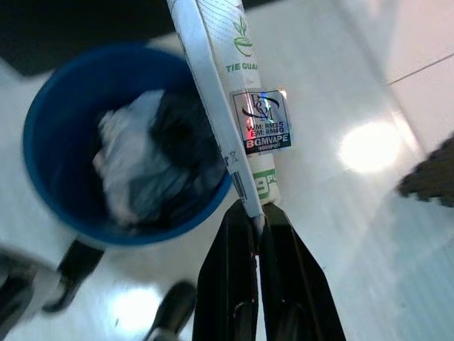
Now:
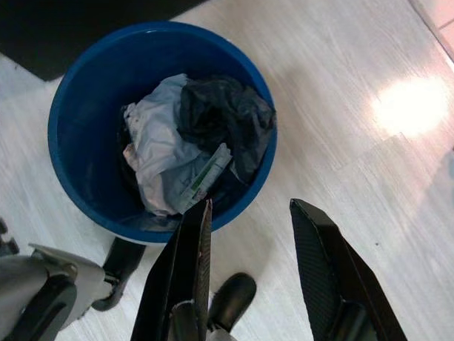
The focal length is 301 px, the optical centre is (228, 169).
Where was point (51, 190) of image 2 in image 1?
[13, 187]
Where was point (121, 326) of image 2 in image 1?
[68, 331]
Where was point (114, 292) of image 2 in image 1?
[66, 295]
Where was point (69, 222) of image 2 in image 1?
[27, 220]
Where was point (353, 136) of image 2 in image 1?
[312, 167]
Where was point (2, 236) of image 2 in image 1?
out of view
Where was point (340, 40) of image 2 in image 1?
[308, 80]
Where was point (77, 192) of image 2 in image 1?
[44, 190]
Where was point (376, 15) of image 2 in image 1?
[341, 63]
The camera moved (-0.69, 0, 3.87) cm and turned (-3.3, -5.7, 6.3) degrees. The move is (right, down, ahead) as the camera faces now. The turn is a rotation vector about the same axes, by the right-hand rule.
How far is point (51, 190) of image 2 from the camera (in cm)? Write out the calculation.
In image 1: (13, 187)
Lens distortion: small
Without the rotation = (13, 187) rotated by (3.3, 5.7, -6.3) degrees = (58, 189)
Parallax in x = 58 − 51 = 7 px, too small to triangulate
Estimated depth ≈ 64.9 cm
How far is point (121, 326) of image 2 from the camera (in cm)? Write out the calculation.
In image 1: (68, 331)
Lens distortion: small
Without the rotation = (68, 331) rotated by (3.3, 5.7, -6.3) degrees = (125, 317)
Parallax in y = 317 − 326 = -9 px, too small to triangulate
Estimated depth ≈ 62.0 cm
